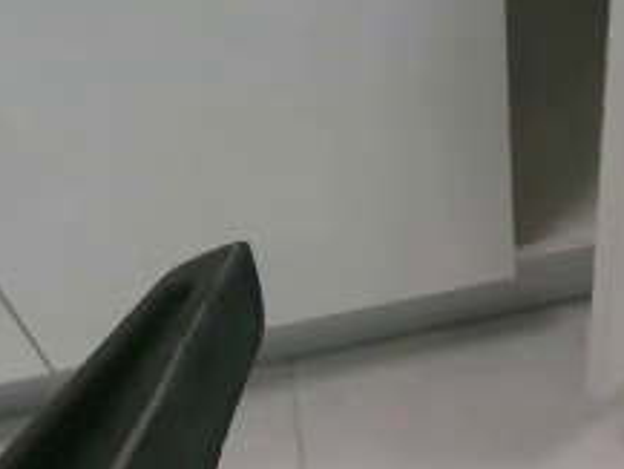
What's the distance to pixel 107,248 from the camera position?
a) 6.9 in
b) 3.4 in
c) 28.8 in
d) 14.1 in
c
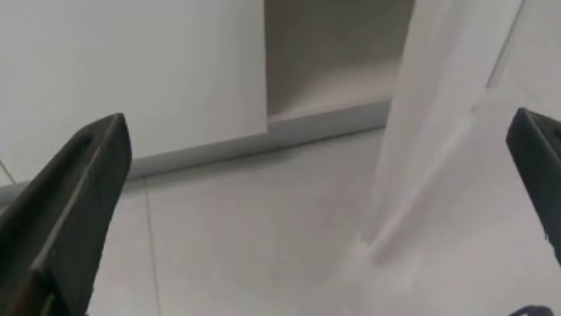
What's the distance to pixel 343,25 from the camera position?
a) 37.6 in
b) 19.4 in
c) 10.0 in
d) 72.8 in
a
